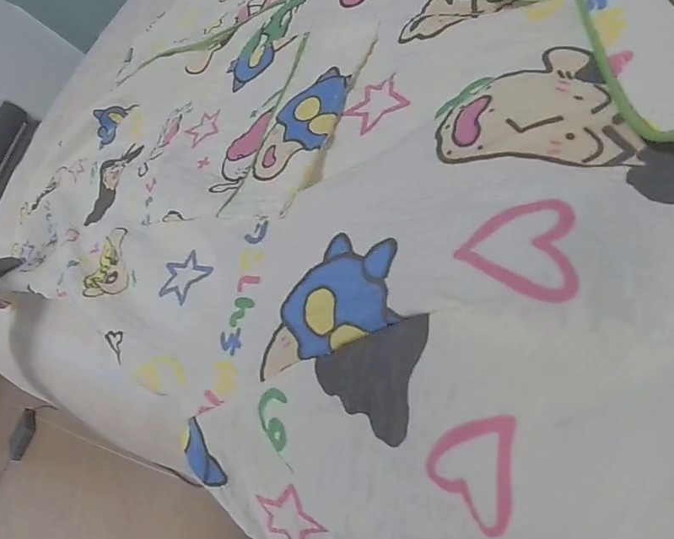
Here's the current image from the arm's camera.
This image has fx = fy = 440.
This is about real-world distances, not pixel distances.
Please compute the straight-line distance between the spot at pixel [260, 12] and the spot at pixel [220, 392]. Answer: approximately 8.4 inches
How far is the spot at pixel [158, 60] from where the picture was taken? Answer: approximately 12.0 inches
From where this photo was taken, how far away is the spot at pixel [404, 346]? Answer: approximately 3.5 inches
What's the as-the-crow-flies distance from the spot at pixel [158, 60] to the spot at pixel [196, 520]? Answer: approximately 29.9 inches
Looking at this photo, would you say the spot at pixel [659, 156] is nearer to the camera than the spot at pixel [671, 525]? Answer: no
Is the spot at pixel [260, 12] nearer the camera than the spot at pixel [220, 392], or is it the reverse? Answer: the spot at pixel [220, 392]
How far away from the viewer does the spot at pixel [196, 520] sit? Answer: approximately 29.1 inches
